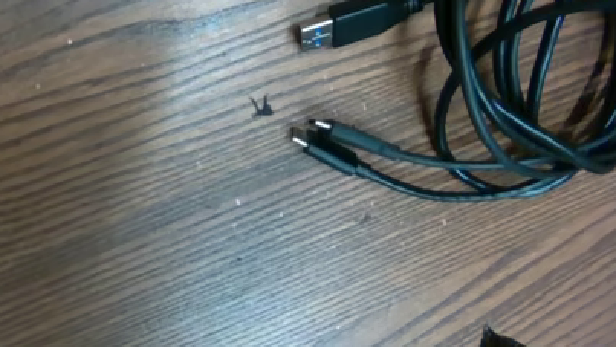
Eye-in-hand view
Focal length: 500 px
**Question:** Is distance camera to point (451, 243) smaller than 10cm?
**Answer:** no

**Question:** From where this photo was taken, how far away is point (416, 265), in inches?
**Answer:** 9.4in

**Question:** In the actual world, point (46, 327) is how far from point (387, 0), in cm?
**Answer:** 18.3cm

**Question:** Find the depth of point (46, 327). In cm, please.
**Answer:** 18.7cm

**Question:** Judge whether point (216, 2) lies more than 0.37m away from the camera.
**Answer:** no

